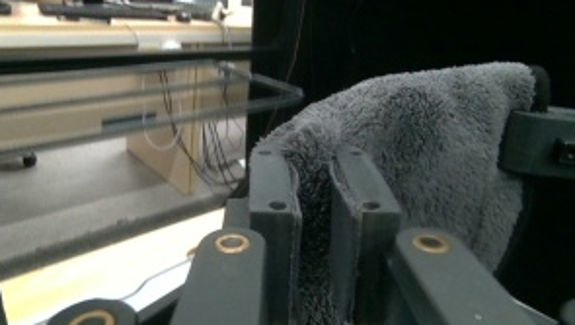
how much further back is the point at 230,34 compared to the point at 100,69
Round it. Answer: Depth difference is 64 cm.
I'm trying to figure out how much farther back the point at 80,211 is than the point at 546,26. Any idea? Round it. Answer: Roughly 55 cm.
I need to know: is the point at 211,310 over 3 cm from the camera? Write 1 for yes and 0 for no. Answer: 1
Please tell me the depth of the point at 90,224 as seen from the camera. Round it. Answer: Estimated at 158 cm.
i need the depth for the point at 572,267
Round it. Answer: I'd estimate 117 cm.
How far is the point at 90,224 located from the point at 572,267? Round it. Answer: The distance is about 157 cm.
